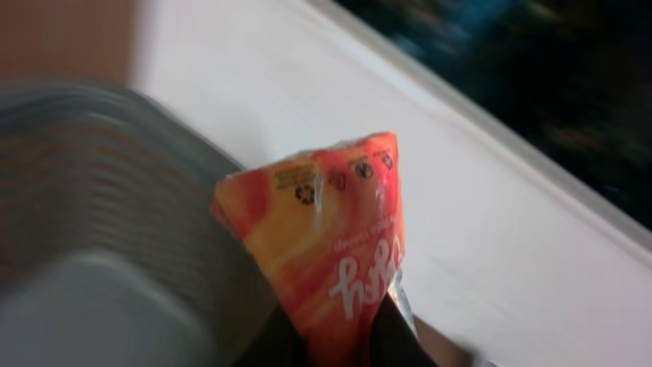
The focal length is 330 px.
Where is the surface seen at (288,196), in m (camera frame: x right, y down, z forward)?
(-0.009, 0.003, 0.070)

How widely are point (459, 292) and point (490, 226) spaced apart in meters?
0.159

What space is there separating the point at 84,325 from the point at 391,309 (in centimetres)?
45.4

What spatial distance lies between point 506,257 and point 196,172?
0.472 metres

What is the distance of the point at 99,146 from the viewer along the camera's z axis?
323 mm

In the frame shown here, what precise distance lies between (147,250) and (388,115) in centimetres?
35.6

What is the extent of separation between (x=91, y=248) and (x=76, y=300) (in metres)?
0.063

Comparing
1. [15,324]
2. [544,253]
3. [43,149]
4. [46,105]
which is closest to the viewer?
[46,105]

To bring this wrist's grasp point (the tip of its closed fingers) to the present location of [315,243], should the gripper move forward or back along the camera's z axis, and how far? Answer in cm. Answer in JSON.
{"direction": "back", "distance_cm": 2.6}

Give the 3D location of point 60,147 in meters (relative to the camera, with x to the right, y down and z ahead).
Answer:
(-0.253, -0.035, 0.308)

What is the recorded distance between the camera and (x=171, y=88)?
21.84 inches

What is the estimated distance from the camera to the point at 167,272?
1.354 feet

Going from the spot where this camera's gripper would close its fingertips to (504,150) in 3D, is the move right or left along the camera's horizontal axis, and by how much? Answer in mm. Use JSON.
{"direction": "right", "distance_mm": 234}

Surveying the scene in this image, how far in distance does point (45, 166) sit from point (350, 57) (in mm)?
356

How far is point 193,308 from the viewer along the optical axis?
0.426 meters

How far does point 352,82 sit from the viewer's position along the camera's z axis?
0.449m

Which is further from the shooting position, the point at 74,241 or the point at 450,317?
the point at 450,317

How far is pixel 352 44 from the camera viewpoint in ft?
1.411

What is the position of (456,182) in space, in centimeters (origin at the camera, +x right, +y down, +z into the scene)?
(18.4, -0.2, 47.6)

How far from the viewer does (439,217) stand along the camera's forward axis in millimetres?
519

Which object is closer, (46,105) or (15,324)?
(46,105)

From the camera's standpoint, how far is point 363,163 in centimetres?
7.9

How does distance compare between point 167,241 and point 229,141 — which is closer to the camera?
point 167,241

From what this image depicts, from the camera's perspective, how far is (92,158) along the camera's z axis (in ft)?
1.081

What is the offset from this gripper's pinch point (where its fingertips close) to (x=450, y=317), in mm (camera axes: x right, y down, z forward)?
(236, 224, 542)

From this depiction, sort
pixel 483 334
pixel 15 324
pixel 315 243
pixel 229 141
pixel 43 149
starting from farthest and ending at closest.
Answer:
pixel 483 334 → pixel 229 141 → pixel 15 324 → pixel 43 149 → pixel 315 243

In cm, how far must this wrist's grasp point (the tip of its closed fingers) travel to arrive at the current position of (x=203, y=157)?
25.0
